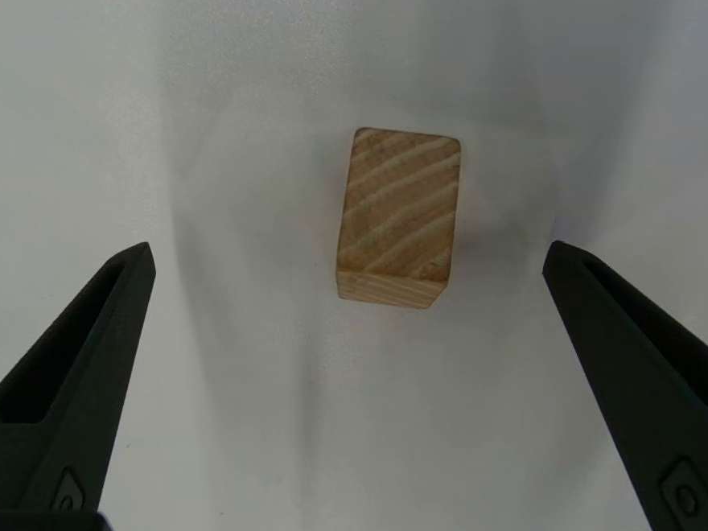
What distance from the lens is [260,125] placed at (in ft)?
0.41

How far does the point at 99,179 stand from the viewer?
0.14 meters

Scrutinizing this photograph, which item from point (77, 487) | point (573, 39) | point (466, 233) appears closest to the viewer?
point (77, 487)

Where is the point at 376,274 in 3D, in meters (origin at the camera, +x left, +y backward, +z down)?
(-0.005, -0.119, 0.002)

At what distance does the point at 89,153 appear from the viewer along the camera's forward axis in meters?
0.13

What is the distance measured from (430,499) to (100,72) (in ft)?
0.57

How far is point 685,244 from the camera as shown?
128 millimetres

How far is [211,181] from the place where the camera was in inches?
5.28

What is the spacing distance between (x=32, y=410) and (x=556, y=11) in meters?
0.12

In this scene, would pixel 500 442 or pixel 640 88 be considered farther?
pixel 500 442

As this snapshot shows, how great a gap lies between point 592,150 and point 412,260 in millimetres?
47

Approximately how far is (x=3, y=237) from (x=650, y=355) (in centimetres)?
17.0

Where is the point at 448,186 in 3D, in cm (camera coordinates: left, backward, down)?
(-2.1, -11.8, -1.8)

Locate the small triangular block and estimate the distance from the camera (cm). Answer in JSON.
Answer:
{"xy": [400, 218], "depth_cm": 11.8}

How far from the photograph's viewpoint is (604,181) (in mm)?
123

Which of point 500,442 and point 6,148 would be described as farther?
point 500,442

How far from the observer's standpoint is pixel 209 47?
117 millimetres

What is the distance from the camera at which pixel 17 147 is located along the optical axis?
0.14m
